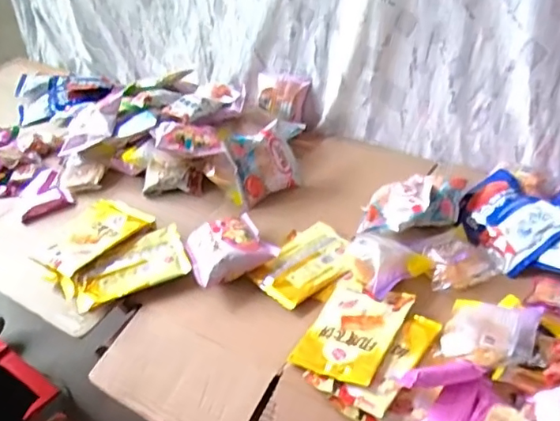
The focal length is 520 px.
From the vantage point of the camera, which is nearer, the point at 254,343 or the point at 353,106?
the point at 254,343

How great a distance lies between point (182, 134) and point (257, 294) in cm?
31.1

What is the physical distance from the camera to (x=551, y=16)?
723 mm

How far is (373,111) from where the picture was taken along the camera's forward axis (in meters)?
0.963

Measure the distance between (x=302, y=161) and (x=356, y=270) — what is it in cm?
32.4

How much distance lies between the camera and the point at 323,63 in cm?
97.7

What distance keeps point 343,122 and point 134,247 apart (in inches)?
18.43

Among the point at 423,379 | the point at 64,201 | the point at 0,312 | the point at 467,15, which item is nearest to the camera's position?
the point at 423,379

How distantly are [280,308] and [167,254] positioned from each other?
191 mm

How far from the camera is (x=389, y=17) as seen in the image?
2.783 ft

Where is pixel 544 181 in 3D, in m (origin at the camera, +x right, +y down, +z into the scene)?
(0.416, -0.045, 0.819)

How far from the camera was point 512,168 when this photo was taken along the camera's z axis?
2.810 ft

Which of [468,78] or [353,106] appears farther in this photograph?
[353,106]

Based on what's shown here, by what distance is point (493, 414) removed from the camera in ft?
1.689

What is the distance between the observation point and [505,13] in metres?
0.763

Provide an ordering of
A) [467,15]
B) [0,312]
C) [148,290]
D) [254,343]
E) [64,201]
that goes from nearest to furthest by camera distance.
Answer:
[254,343], [148,290], [467,15], [64,201], [0,312]

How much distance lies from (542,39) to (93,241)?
710mm

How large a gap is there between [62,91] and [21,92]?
100 mm

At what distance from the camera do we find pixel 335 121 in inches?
39.81

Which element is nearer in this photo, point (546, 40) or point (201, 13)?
point (546, 40)

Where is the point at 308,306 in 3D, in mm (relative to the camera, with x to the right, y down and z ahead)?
(37, 126, 684)

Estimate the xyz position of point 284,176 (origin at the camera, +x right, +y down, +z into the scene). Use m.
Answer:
(0.008, -0.057, 0.869)

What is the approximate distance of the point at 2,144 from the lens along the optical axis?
39.77 inches
